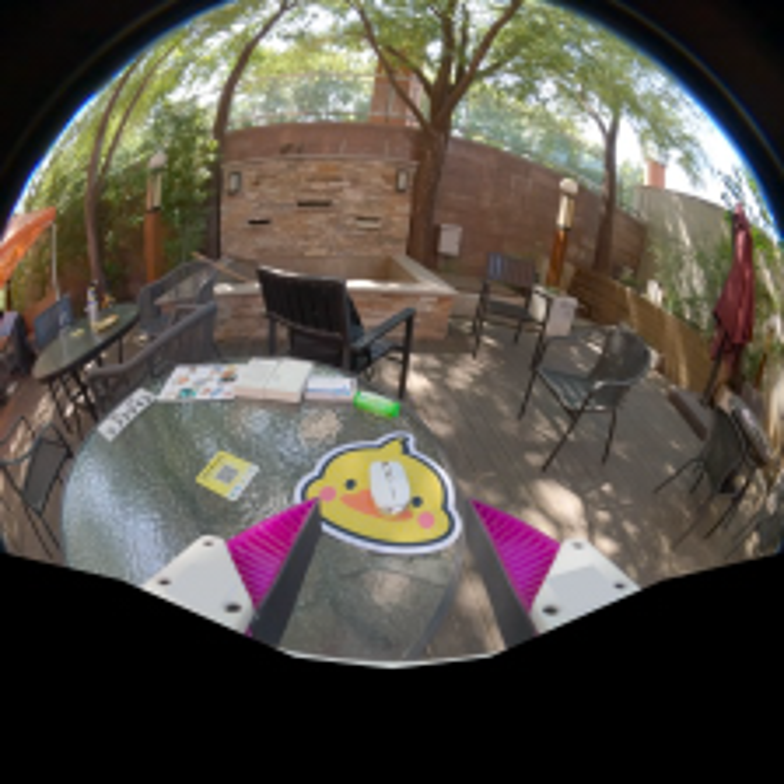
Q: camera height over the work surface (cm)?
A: 37.8 cm
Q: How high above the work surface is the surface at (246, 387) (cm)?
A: 2.2 cm
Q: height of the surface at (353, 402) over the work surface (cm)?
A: 0.0 cm
